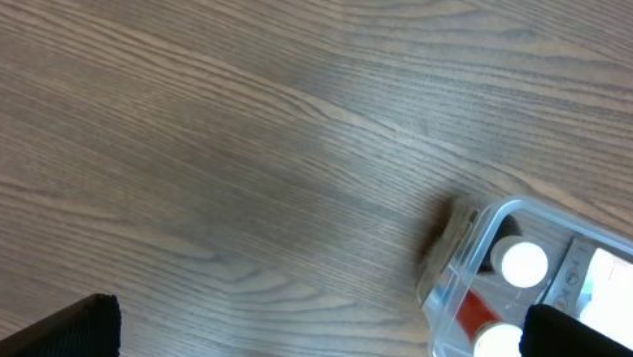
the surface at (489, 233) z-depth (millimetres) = 279
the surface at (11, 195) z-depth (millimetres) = 374
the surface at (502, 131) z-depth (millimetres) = 370
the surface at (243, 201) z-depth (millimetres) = 375
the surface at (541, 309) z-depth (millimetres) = 89
